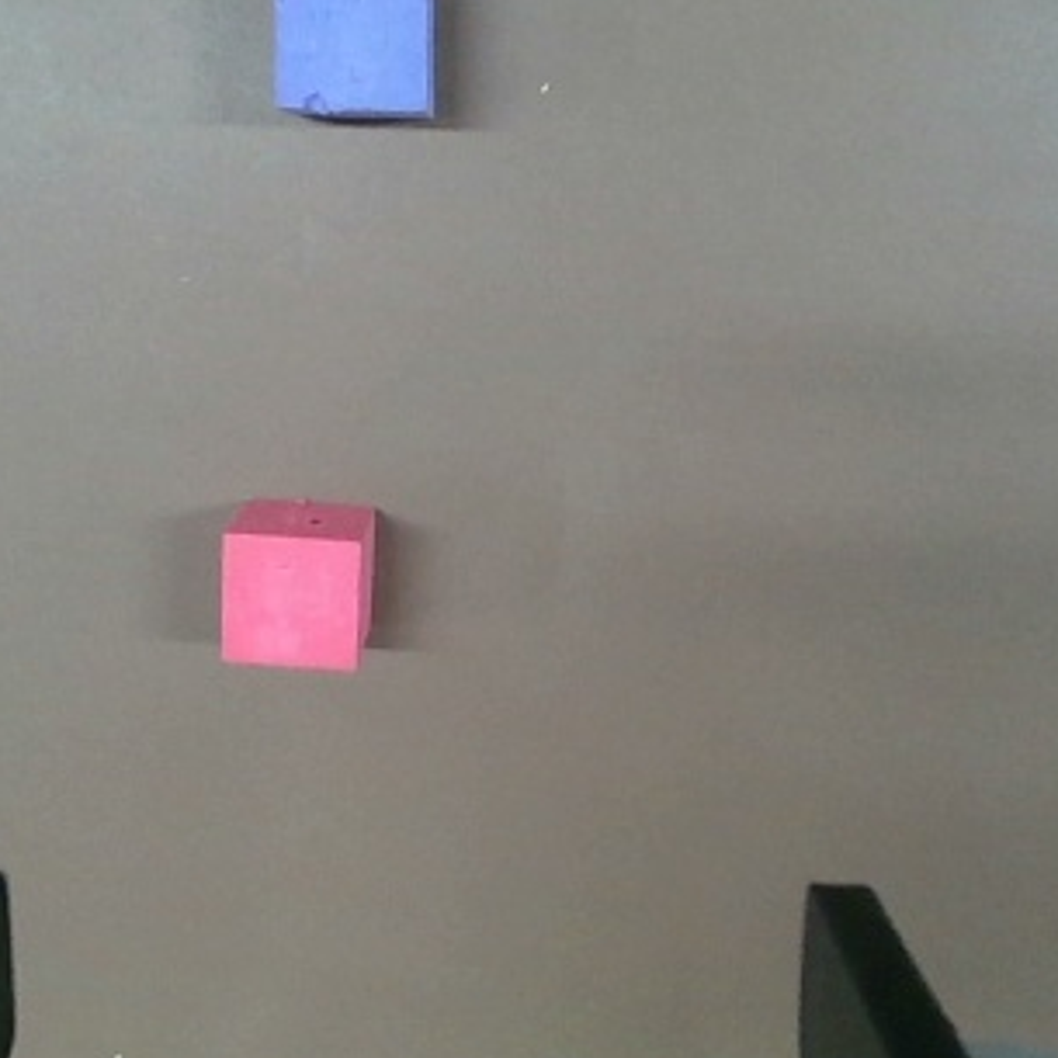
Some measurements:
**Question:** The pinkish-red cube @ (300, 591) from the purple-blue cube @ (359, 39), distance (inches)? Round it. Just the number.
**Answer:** 9

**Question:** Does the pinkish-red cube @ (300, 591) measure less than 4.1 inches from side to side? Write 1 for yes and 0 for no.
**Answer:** 1

